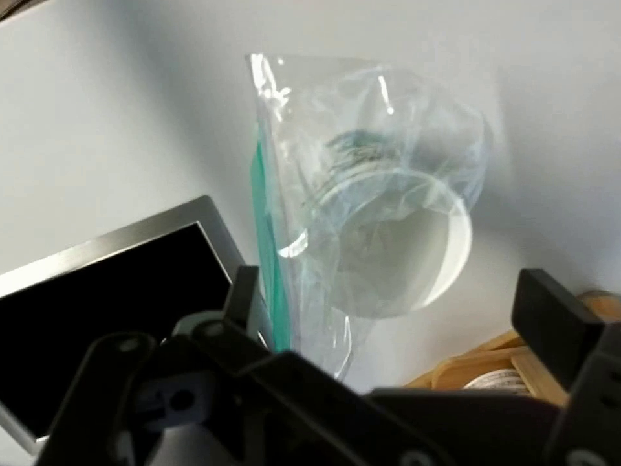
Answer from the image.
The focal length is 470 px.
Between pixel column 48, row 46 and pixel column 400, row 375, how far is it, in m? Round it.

Approximately 0.39 metres.

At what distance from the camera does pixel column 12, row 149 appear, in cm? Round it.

The camera is 33 centimetres from pixel column 12, row 149.

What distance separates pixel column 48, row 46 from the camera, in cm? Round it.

It's about 30 centimetres away.

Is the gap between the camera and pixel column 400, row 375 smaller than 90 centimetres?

yes

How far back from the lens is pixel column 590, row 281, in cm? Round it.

Looks like 41 centimetres.

